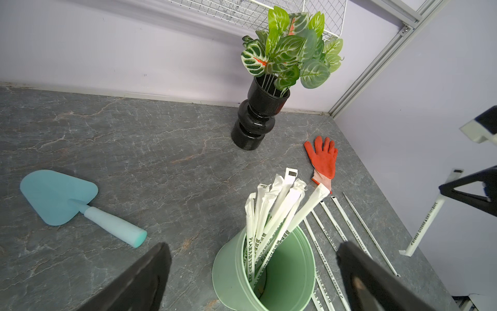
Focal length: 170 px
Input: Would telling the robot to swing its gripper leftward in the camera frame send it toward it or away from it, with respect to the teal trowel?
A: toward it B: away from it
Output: A
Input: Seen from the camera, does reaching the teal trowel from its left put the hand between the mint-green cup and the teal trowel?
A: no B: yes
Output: A
